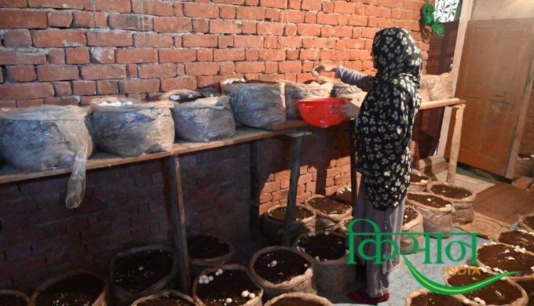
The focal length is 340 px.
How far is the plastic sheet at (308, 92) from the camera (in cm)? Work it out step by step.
Edges: (284, 95), (330, 95)
Physical size ~ 34.8 cm
Apparent size = 330 - 284 = 46 px
Distance = focal length * physical size / apparent size = 340 * 34.8 / 46 = 257.2 cm
